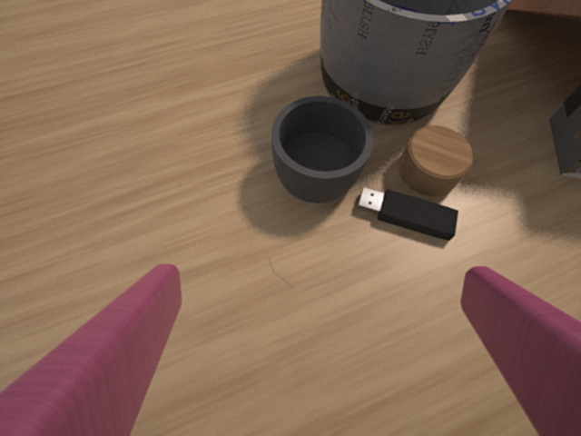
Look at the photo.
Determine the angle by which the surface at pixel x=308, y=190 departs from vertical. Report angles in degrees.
5°
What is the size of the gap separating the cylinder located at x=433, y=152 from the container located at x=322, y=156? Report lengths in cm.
2.2 cm
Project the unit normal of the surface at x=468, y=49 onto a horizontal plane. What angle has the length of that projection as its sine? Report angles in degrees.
88°
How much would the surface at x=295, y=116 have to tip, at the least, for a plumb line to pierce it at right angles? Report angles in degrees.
89°
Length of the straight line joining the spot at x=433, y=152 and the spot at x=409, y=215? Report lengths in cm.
3.6 cm
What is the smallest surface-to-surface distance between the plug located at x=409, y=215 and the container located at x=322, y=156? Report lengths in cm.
0.5 cm
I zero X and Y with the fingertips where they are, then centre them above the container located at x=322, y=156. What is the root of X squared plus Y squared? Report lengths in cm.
9.3 cm
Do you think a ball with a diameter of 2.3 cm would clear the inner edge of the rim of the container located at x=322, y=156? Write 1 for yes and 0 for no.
1
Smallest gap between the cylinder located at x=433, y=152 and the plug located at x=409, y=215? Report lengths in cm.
0.7 cm
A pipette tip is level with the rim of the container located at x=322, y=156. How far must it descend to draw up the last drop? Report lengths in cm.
2.4 cm
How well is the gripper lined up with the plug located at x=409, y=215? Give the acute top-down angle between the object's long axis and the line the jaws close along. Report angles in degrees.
17°
